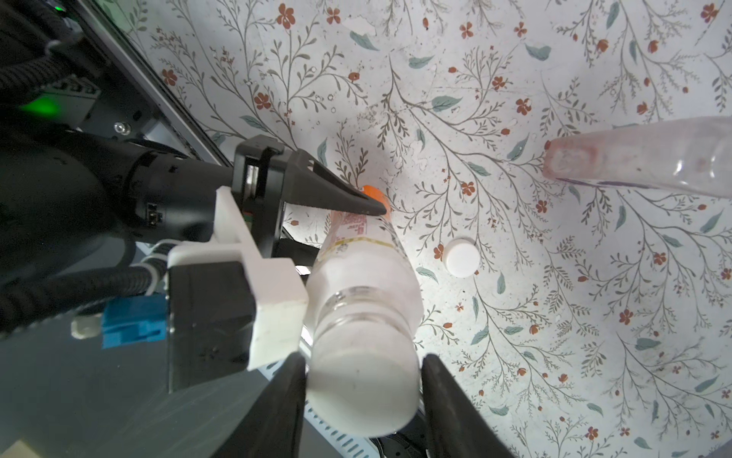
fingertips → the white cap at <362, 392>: 9 mm
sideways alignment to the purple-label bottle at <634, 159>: right by 192 mm
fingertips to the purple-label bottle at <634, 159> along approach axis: 121 mm
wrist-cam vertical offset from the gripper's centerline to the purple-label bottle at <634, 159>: up by 45 mm
